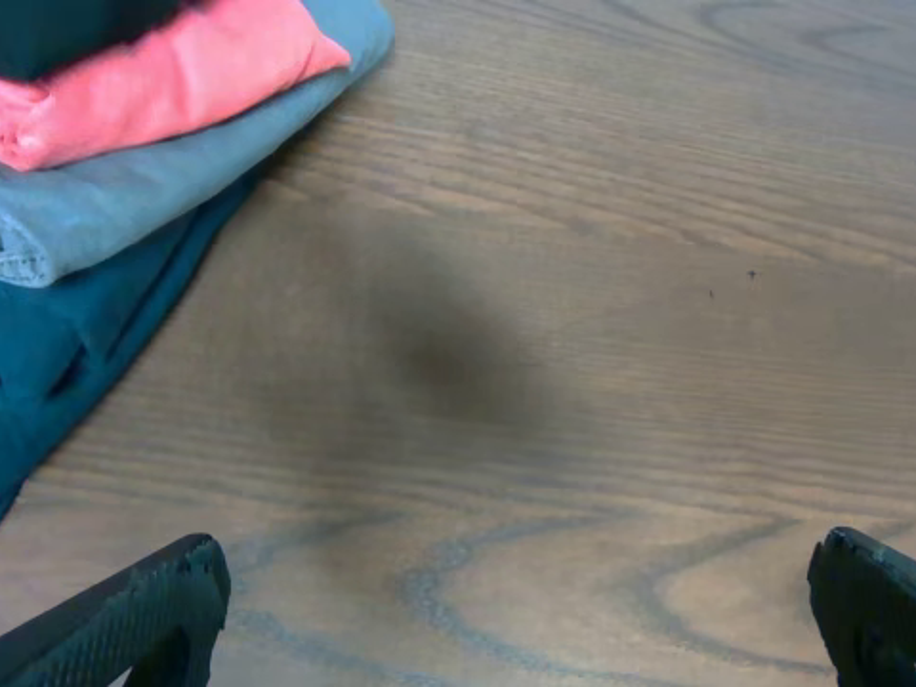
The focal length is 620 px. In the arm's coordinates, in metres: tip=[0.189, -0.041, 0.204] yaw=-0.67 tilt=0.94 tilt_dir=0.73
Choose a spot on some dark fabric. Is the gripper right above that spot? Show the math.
Dark fabric: at (14, 39)
Going straight down, the gripper lands at: (407, 623)
Offset right in the picture: about -0.158 m
Offset up in the picture: about 0.172 m
Picture right, in the arm's axes = (cos(yaw), sin(yaw)) = (cos(-0.67), sin(-0.67)) = (0.784, -0.621)
Picture up, in the arm's axes = (-sin(yaw), cos(yaw)) = (0.621, 0.784)
Move = offset right * picture right + offset up * picture up = -0.158 * (0.784, -0.621) + 0.172 * (0.621, 0.784) = (-0.017, 0.233) m
New position = tip + move = (0.189, -0.041) + (-0.017, 0.233) = (0.172, 0.192) m
Length of the move = sqrt((-0.017)^2 + 0.233^2) = 0.234 m
Lined up (within 0.02 m)? 0.234 >= 0.02, so no
